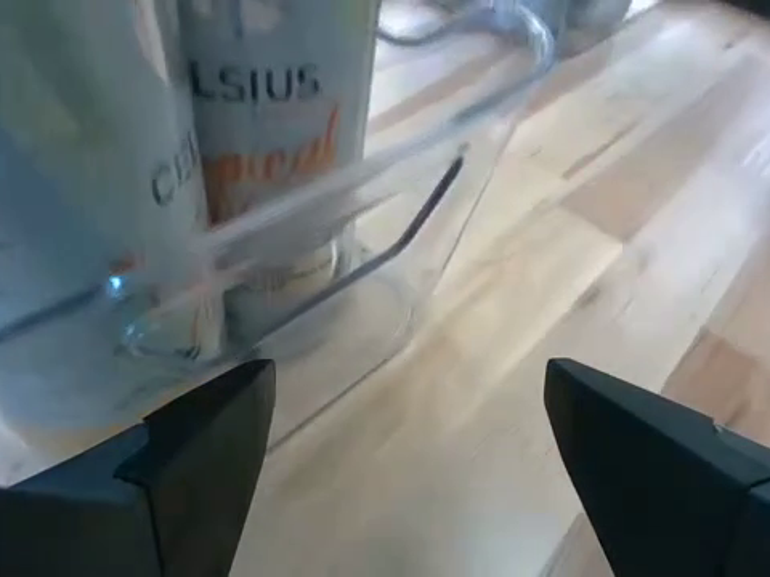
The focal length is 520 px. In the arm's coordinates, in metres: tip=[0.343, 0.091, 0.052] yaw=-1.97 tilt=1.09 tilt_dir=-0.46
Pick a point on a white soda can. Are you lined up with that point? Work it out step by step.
White soda can: pixel (278, 53)
Spot straight below the gripper: (382, 499)
Gap right in the image ≈ -0.033 m
Gap up in the image ≈ 0.050 m
Image right, in the arm's axes = (cos(yaw), sin(yaw)) = (cos(-1.97), sin(-1.97)) = (-0.389, -0.921)
Image up, in the arm's axes = (-sin(yaw), cos(yaw)) = (0.921, -0.389)
Move = gap right × image right + gap up × image up = -0.033 × (-0.389, -0.921) + 0.050 × (0.921, -0.389) = (0.059, 0.011) m
Goal = tip + move = (0.343, 0.091) + (0.059, 0.011) = (0.402, 0.102) m
Distance to move = √(0.059² + 0.011²) = 0.060 m
Lined up (within 0.02 m)? 0.060 ≥ 0.02, so no
